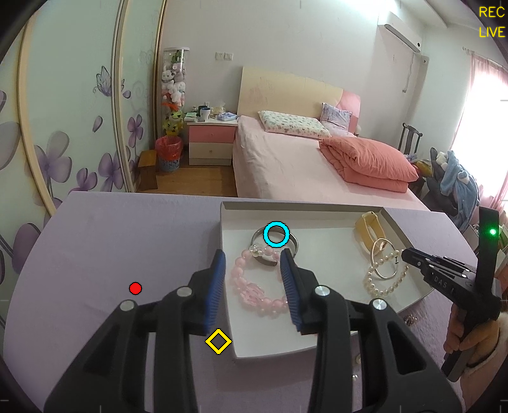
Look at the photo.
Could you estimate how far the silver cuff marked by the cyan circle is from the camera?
11.2 inches
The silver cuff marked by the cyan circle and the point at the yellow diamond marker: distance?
6.8 inches
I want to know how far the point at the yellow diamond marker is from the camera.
6.3 inches
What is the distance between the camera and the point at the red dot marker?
7.2 inches
